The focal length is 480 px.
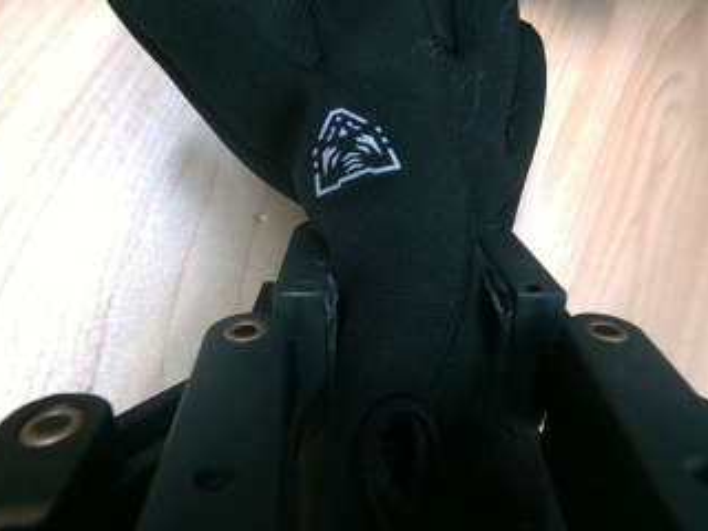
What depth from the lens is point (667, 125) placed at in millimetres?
178

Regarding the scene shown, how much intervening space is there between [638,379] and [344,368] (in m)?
0.045

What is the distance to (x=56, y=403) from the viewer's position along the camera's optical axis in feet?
0.205

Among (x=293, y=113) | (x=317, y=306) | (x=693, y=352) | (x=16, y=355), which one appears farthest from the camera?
(x=693, y=352)

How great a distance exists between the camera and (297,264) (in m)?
0.089

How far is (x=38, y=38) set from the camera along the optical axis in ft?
0.478

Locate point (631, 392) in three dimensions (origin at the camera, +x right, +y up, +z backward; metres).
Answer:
(0.036, -0.017, -0.062)

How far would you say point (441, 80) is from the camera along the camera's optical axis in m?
0.096

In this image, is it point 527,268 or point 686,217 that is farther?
point 686,217

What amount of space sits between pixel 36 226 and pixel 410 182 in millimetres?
105

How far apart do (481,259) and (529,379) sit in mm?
23

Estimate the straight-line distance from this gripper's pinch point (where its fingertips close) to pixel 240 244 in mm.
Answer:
54

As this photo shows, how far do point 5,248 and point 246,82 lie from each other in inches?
3.25

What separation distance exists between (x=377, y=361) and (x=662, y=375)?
4.2 cm

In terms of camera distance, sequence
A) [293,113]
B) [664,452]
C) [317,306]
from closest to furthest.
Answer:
1. [664,452]
2. [317,306]
3. [293,113]

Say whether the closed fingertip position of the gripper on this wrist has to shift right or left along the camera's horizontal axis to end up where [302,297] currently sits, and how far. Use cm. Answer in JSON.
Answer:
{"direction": "left", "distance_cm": 2.2}

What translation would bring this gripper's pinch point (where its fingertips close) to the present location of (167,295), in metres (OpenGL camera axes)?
(-0.064, -0.006, -0.020)

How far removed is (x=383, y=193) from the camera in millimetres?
88

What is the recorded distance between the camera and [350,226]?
0.088 meters

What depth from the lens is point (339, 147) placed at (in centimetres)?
9.2

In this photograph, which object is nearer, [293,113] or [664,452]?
[664,452]

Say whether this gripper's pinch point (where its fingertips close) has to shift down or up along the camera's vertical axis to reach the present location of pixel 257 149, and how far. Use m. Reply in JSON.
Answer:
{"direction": "up", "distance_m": 0.028}

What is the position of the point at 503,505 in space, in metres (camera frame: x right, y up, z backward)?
(0.026, -0.041, -0.081)

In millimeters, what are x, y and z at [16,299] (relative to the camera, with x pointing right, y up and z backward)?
(-87, -9, -125)

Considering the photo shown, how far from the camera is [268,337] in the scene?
0.074 meters

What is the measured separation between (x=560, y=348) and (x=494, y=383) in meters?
0.013

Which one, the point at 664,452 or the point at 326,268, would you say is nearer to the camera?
the point at 664,452
